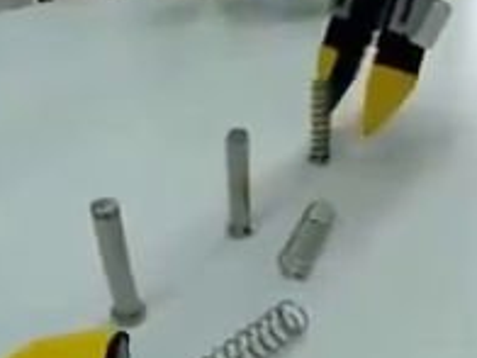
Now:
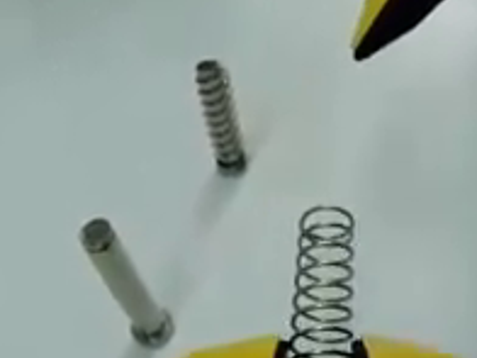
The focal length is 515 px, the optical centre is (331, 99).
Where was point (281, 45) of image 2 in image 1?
hidden
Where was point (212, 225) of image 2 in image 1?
[294, 188]
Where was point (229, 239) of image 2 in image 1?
[304, 197]
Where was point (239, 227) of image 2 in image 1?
[313, 193]
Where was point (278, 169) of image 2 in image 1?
[348, 169]
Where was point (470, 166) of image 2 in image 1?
out of view
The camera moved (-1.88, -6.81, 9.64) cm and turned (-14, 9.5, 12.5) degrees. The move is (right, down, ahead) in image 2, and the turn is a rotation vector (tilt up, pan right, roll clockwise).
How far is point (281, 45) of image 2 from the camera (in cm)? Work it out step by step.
Match in image 1: hidden, so can't triangulate
Estimated depth ≈ 35.4 cm
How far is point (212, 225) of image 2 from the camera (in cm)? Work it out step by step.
Match in image 1: (294, 188)
Lens distortion: too large to triangulate
Estimated depth ≈ 22.0 cm
